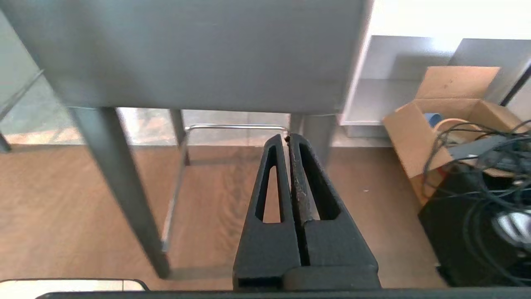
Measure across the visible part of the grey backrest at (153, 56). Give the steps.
Physical span ≈ 36.8 cm
Endpoints: (32, 56), (352, 56)
Span in the image = 352 − 32 = 320 px
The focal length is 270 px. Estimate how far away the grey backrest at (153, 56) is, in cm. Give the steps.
Distance = focal length × physical span / span in the image = 270 × 36.8 / 320 = 31.1 cm
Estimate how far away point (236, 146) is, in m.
1.11
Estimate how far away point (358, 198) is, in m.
0.95
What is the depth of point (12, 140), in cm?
107.6
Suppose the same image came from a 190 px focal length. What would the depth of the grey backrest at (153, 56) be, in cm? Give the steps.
Distance = focal length × physical span / span in the image = 190 × 36.8 / 320 = 21.8 cm
